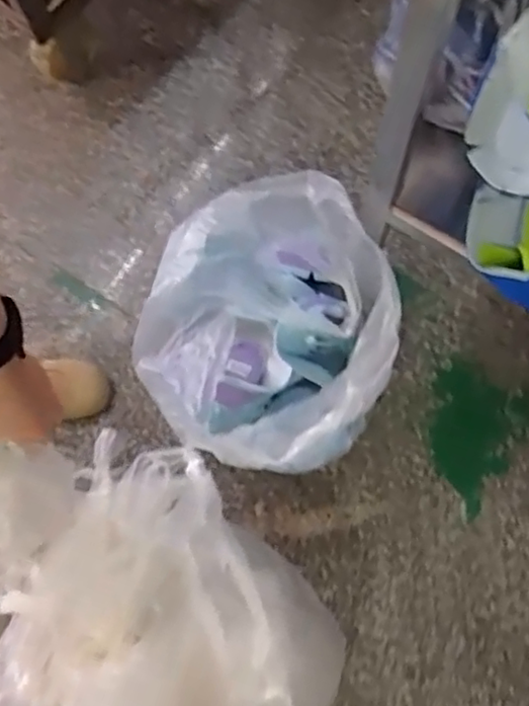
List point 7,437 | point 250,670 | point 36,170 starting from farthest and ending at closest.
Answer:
1. point 36,170
2. point 250,670
3. point 7,437

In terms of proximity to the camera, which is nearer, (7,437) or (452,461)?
(7,437)

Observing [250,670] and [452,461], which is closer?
[250,670]

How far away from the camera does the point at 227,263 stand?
0.864 meters

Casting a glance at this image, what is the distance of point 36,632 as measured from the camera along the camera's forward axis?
78.6 centimetres

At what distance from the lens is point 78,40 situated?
4.046 ft

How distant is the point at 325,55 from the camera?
1.236 m

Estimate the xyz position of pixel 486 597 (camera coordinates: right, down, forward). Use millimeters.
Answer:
(342, 378, 974)

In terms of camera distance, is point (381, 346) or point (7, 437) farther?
point (381, 346)

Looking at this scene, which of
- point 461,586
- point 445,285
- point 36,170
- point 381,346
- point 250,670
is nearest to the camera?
point 250,670

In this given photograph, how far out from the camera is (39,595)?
79.4 cm

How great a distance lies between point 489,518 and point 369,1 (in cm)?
94.5

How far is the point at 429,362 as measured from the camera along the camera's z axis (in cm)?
107.2

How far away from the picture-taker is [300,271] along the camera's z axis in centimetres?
96.8

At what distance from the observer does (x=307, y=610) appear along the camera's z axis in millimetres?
856

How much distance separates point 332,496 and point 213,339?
1.065 feet

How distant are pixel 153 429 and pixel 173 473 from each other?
0.695 feet

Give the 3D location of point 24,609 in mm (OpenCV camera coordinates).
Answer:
(-291, 315, 790)

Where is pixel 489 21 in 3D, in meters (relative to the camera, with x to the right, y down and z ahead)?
(0.222, -0.323, 0.658)

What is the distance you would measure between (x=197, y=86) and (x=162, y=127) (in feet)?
0.342

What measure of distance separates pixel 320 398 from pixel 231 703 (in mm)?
385

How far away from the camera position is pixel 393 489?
1027 millimetres

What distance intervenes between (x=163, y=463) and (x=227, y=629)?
0.238m
